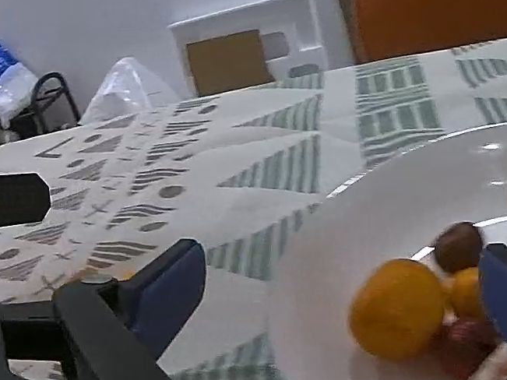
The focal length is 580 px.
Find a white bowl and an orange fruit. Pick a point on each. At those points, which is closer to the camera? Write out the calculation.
White bowl: pixel (389, 214), depth ≈ 28.7 cm
Orange fruit: pixel (398, 309), depth ≈ 20.8 cm
Depths: 20.8 < 28.7
Closer: orange fruit
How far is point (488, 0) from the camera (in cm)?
74.0
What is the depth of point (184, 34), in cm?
178.6
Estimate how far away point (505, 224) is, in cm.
28.1
